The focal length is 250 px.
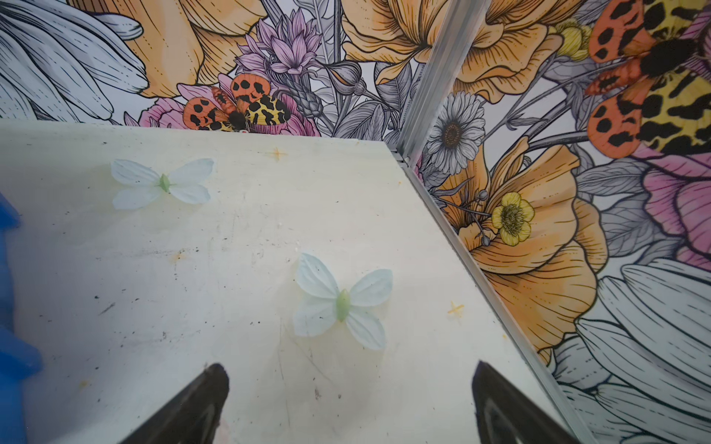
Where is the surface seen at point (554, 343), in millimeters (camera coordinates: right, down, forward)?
(243, 122, 294)

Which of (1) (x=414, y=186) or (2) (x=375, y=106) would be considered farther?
(2) (x=375, y=106)

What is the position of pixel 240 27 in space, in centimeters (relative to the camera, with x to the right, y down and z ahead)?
(-13.8, -24.4, 31.4)

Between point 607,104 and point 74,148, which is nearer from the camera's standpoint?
point 607,104

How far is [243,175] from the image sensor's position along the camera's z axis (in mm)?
323

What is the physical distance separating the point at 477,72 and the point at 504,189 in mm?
169

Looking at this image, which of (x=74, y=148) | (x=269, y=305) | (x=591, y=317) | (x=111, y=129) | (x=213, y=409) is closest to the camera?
(x=213, y=409)

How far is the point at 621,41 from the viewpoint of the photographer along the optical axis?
0.22 meters

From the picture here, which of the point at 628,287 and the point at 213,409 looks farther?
the point at 628,287

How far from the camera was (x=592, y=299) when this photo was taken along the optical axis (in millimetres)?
257

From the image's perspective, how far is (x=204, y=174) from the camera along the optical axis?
0.31 meters

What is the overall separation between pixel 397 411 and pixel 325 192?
243 millimetres

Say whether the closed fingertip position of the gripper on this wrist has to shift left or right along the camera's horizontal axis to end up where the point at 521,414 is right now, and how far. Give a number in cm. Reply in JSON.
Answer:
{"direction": "right", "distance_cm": 4.8}

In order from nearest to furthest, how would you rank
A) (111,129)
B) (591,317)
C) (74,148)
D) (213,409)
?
(213,409) → (591,317) → (74,148) → (111,129)

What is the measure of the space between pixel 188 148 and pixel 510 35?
1.442 ft

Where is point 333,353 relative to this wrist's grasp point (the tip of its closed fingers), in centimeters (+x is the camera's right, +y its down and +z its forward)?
(-1.2, 4.6, 11.8)

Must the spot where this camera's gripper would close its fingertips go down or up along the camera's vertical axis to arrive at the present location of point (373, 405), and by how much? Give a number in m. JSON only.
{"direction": "down", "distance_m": 0.076}

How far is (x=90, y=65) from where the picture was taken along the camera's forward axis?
29.8 centimetres

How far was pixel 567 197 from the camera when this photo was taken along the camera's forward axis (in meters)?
0.27

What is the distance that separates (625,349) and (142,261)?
18.04 inches

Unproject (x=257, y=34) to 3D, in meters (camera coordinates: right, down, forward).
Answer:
(-0.119, -0.243, 0.324)

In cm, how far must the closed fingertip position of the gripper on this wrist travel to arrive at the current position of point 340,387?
12.2

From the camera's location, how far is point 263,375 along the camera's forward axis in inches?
7.50

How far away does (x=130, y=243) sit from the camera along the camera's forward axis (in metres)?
0.23

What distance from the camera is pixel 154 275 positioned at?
0.22 m

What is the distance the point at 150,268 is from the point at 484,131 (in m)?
0.43

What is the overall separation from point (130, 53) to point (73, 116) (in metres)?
0.12
